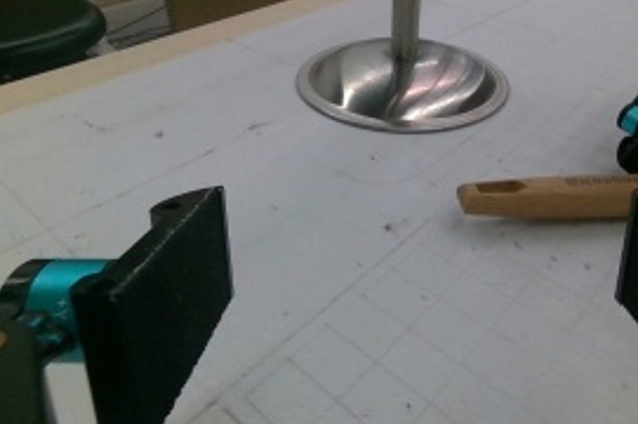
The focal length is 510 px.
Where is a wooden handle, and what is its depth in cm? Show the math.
Position in the image: (585, 196)
Edges: (577, 177), (577, 217)
Apparent size = 217 - 177 = 40 px
Physical size ≈ 1.9 cm
Depth = focal length × physical size / apparent size = 510 × 1.9 / 40 = 24.2 cm
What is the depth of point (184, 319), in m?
0.079
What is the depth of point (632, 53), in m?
0.422
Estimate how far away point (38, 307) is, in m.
0.073
